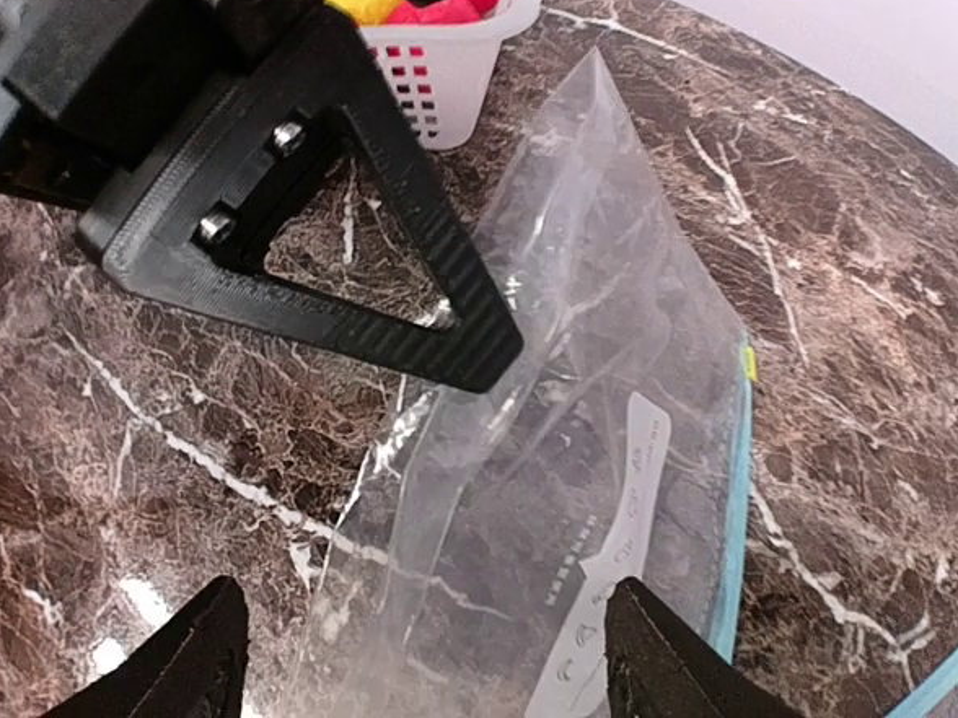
Does the extended centerline of the gripper come within 50 mm of the white basket at pixel x=437, y=67?
A) No
B) Yes

A)

Is the white basket at pixel x=437, y=67 beyond where the jaws end up after a 100 mm advance along their pointing direction?
A) No
B) Yes

B)

